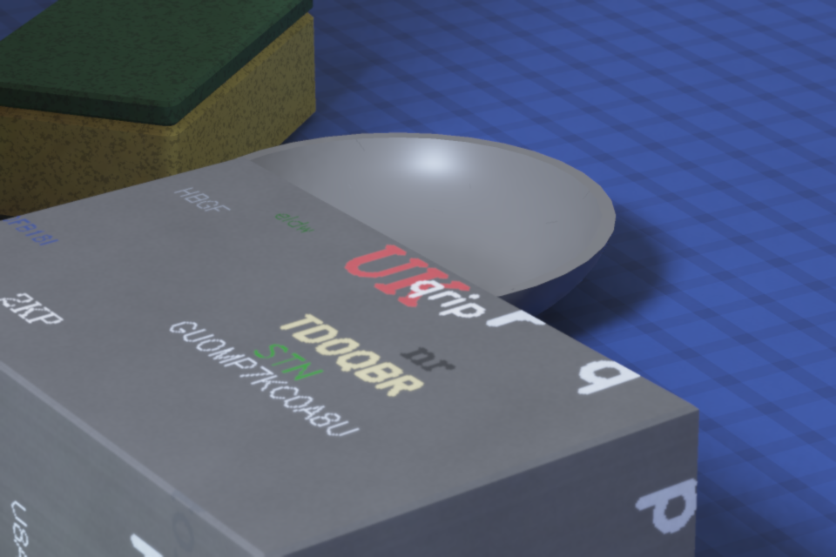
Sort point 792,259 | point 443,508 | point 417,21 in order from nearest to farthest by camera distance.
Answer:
1. point 443,508
2. point 792,259
3. point 417,21

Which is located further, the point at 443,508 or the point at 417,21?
the point at 417,21

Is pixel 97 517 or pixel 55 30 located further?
pixel 55 30

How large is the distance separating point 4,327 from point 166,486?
2.43 inches

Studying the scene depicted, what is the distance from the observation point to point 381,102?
29.39 inches

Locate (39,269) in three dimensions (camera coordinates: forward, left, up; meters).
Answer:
(0.492, 0.064, 0.002)

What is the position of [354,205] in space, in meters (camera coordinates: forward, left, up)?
(0.661, 0.014, 0.016)

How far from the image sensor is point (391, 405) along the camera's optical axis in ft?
1.459

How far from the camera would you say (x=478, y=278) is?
25.02 inches

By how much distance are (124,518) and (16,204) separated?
24.9 cm

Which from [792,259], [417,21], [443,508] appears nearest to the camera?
[443,508]

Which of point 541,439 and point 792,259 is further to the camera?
point 792,259

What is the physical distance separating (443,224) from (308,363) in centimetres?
20.2

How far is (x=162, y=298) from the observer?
1.578 ft

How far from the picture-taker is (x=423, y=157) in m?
0.664

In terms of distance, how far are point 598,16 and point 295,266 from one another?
329mm

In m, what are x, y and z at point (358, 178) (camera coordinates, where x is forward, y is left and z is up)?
(0.663, 0.014, 0.023)

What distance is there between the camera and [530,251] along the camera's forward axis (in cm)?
64.1

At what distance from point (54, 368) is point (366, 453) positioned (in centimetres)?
5.7

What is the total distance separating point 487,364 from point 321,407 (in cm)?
2.9

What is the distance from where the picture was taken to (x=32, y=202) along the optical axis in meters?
0.672

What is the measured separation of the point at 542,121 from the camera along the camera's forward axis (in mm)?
733

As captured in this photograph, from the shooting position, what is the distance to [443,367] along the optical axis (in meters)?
0.456
